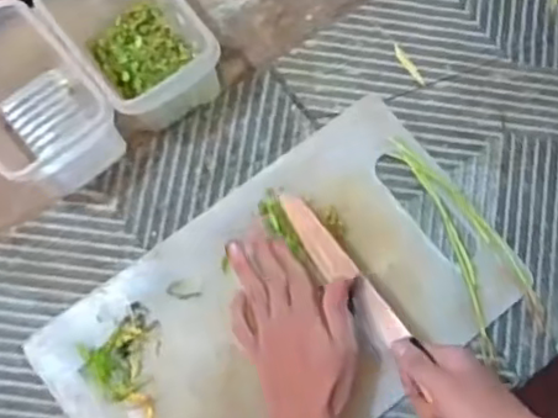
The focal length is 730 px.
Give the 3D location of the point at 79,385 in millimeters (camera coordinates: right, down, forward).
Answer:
(-169, 154, 677)

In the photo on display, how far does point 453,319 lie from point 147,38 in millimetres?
413

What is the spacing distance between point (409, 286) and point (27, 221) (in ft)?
1.204

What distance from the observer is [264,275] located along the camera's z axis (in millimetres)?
651

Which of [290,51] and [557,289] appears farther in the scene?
[290,51]

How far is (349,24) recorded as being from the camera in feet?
2.500

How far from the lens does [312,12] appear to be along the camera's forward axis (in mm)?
776

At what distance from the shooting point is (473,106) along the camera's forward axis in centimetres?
72.0

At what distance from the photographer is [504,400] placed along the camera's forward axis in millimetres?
529

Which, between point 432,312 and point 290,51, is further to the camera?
point 290,51

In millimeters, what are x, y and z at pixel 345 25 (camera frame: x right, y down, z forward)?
(70, -189, 762)

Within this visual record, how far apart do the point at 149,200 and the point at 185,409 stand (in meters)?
0.200

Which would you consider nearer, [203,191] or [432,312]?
[432,312]

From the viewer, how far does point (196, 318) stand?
0.684m

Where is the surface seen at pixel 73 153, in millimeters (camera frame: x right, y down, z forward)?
(-171, -47, 672)

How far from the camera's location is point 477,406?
0.524m

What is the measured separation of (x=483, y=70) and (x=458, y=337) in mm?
274

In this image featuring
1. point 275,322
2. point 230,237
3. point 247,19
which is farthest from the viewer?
point 247,19

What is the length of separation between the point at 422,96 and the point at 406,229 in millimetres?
140

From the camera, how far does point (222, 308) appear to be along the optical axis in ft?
2.237

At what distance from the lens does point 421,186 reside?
69.5cm

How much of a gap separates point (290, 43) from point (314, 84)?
0.053 meters

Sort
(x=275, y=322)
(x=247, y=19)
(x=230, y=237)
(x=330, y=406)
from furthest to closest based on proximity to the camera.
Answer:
(x=247, y=19) → (x=230, y=237) → (x=275, y=322) → (x=330, y=406)
